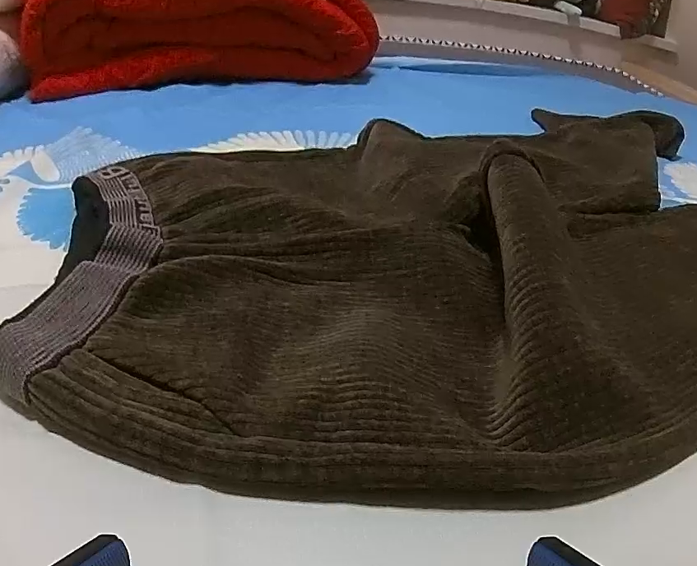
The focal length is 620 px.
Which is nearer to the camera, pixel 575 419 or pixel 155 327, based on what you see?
pixel 575 419

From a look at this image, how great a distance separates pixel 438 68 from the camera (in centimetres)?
115.6

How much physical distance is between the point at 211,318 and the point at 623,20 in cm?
160.2

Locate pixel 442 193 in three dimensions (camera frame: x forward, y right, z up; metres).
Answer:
(0.463, 0.071, 0.069)

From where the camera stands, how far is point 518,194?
15.97 inches

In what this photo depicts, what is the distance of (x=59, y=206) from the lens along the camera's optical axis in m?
0.52

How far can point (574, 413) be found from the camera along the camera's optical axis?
0.29 m

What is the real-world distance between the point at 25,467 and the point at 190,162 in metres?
0.33

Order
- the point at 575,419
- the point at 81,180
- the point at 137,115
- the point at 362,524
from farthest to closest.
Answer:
1. the point at 137,115
2. the point at 81,180
3. the point at 575,419
4. the point at 362,524

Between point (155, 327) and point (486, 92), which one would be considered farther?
point (486, 92)

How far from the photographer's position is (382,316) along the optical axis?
1.193 ft

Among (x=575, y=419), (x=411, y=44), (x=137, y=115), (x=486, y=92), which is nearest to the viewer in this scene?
(x=575, y=419)

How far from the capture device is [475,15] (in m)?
1.44

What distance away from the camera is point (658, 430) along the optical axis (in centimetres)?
28.9

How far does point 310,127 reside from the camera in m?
0.76

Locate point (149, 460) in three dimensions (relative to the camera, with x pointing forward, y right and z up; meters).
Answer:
(0.269, -0.094, -0.081)

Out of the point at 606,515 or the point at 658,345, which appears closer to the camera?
the point at 606,515

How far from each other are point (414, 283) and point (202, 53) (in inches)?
27.92

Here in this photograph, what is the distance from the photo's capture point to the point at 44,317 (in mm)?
324

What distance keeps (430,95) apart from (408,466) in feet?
2.63

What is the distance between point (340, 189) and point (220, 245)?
6.36 inches

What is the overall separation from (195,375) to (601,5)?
171.7 centimetres

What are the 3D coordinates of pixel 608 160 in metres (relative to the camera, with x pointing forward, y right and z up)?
(0.674, 0.303, 0.154)
